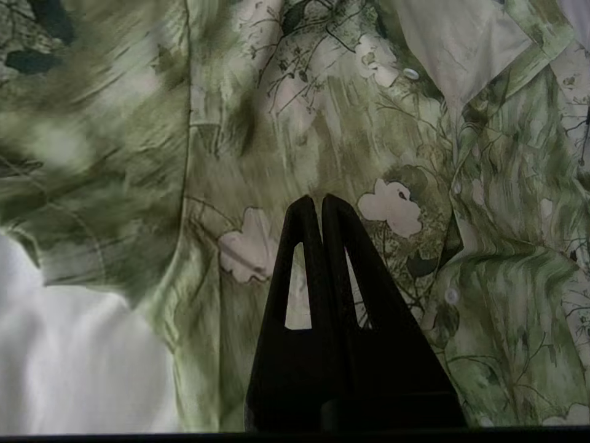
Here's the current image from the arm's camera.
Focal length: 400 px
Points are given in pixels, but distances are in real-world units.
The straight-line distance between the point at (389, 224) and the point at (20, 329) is 23.6 centimeters.
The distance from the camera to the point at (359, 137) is 29.7 centimeters.
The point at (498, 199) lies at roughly 39.5 centimeters from the camera.
